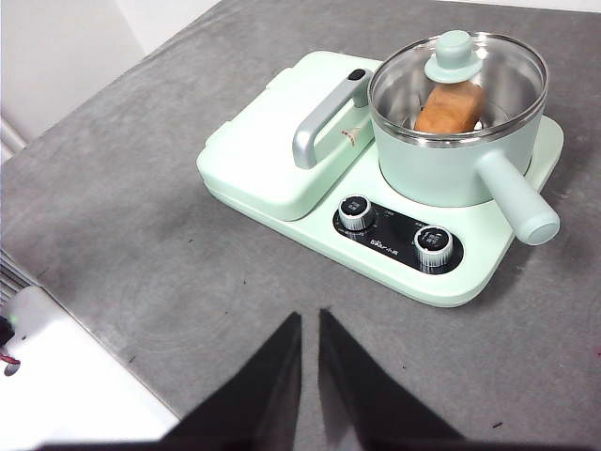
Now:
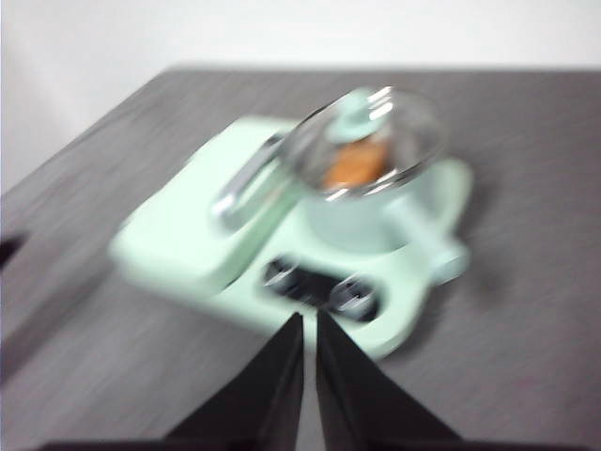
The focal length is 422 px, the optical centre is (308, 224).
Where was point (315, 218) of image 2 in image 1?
[396, 163]
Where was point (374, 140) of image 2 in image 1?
[468, 86]
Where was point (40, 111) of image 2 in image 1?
[111, 23]
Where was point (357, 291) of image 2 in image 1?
[431, 242]
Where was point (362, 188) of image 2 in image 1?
[452, 137]
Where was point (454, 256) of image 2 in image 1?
[548, 219]
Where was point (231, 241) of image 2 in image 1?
[306, 177]
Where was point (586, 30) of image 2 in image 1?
out of view
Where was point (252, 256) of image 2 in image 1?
[324, 195]
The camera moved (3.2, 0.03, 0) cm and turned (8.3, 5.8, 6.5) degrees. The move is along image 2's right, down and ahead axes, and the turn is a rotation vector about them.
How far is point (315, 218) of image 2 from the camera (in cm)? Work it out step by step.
Match in image 1: (396, 163)
Lens distortion: small
With the camera's turn undone = (396, 163) rotated by (-8.3, -5.8, -6.5) degrees = (348, 218)
Parallax in x = 348 - 315 = 33 px
Pixels from centre = 348 - 308 = 40 px
Depth = (focal length * move right - pixels from centre * move ahead) / parallax = (422 * 3.2 - 40 * 0) / 33 = (1350.4 - 0) / 33 = 1350.4 / 33 = 40.9 cm
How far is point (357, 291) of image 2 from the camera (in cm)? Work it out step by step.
Match in image 1: (431, 242)
Lens distortion: small
With the camera's turn undone = (431, 242) rotated by (-8.3, -5.8, -6.5) degrees = (392, 291)
Parallax in x = 392 - 357 = 35 px
Pixels from centre = 392 - 308 = 84 px
Depth = (focal length * move right - pixels from centre * move ahead) / parallax = (422 * 3.2 - 84 * 0) / 35 = (1350.4 - 0) / 35 = 1350.4 / 35 = 38.6 cm
